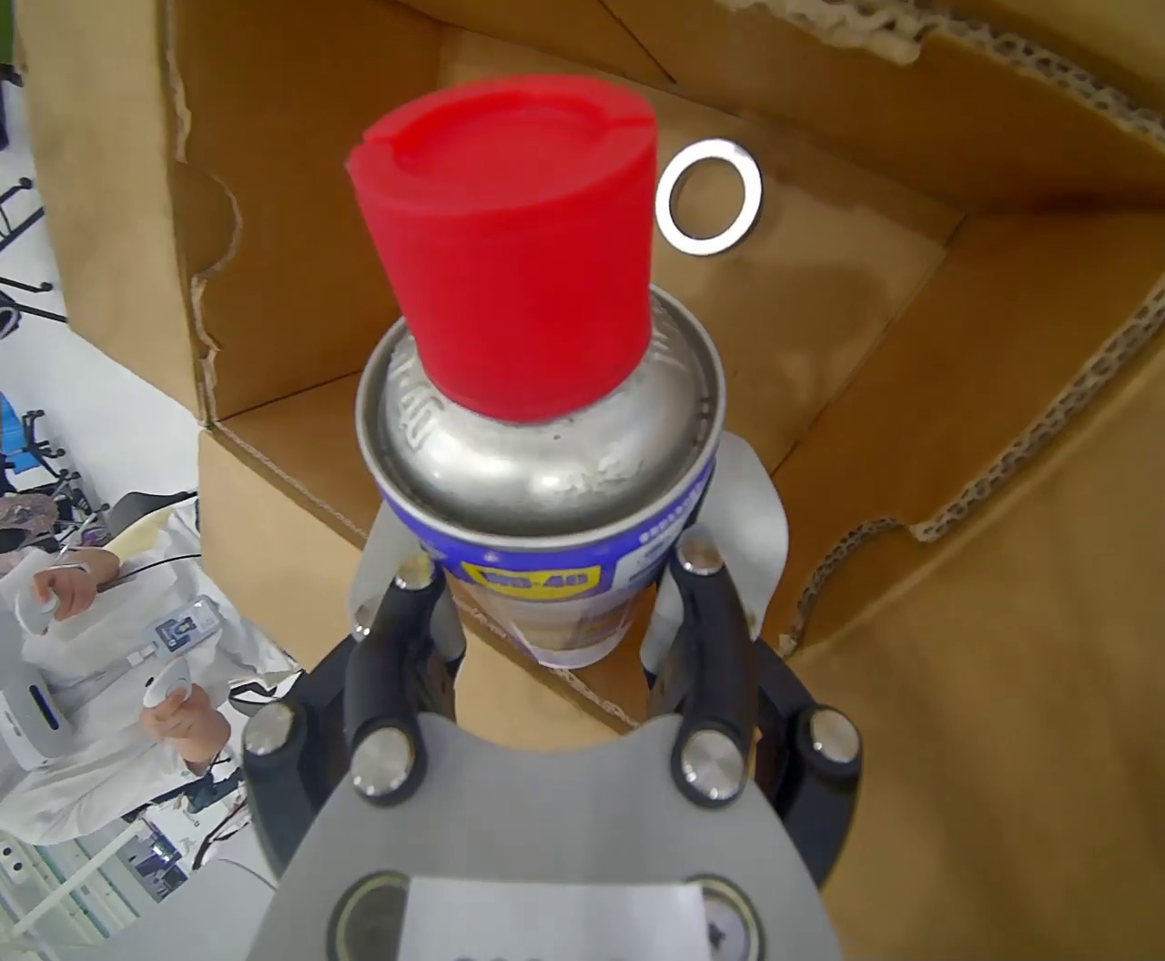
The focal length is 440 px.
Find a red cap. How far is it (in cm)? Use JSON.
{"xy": [503, 198], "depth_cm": 4.2}
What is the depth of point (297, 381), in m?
0.279
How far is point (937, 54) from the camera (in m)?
0.064
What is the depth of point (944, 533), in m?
0.097
